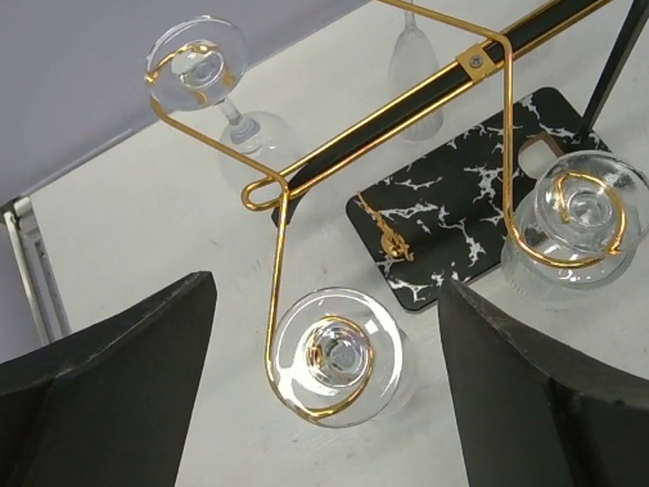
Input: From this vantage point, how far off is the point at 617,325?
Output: 464 mm
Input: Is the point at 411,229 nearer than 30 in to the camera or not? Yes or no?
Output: Yes
